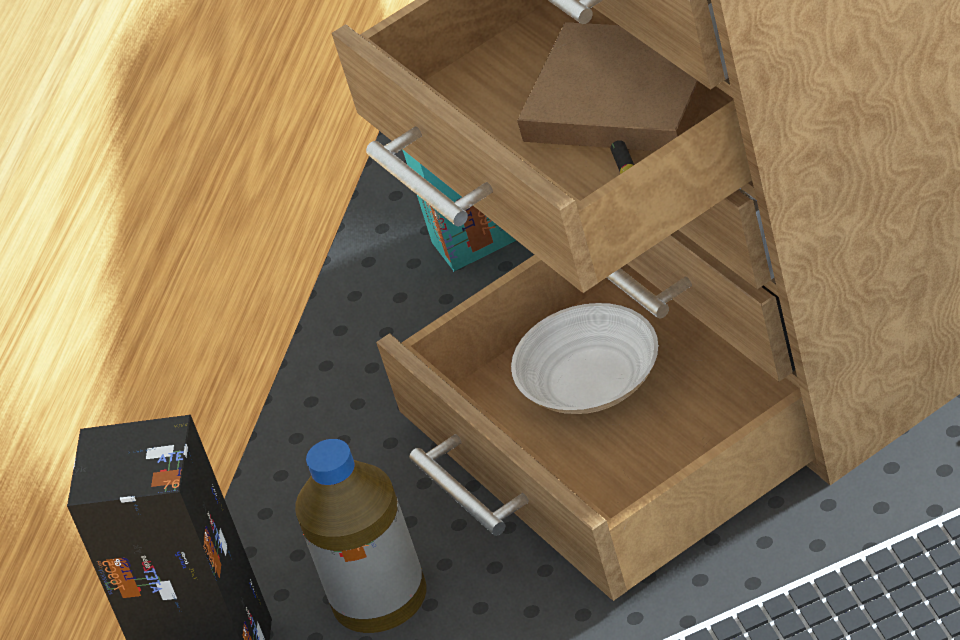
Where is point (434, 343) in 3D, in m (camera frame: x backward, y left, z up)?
(-2.564, 0.033, -0.017)

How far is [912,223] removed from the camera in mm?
2378

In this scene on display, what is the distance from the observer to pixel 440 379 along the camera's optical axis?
2500 mm

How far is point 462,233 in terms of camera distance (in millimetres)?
2687

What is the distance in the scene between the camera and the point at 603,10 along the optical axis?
2.301m

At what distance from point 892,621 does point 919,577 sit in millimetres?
41

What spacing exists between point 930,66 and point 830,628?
37.3cm

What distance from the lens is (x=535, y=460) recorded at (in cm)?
242.2

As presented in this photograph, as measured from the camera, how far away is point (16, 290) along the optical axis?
8.958ft

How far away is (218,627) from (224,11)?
0.830 meters

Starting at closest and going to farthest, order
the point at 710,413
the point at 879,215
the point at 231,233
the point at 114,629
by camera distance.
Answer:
the point at 879,215, the point at 710,413, the point at 114,629, the point at 231,233

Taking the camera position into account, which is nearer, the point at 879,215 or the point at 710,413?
the point at 879,215

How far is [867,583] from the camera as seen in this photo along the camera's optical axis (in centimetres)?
236.9

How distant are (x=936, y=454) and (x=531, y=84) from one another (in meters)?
0.379

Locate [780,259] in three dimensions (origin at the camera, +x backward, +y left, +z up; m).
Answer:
(-2.318, -0.194, 0.039)

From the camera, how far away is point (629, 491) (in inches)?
97.71

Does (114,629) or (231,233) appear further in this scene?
(231,233)

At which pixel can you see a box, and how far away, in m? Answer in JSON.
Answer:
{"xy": [609, 92], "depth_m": 2.350}
